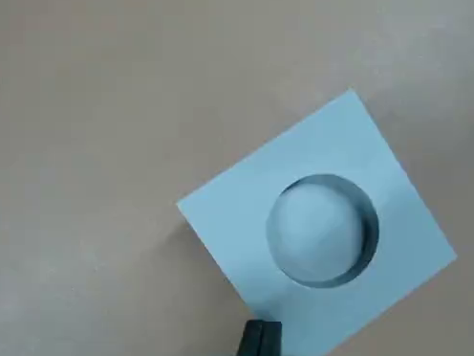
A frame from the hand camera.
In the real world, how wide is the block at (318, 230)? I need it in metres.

0.089m

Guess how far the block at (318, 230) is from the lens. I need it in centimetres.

17.3cm

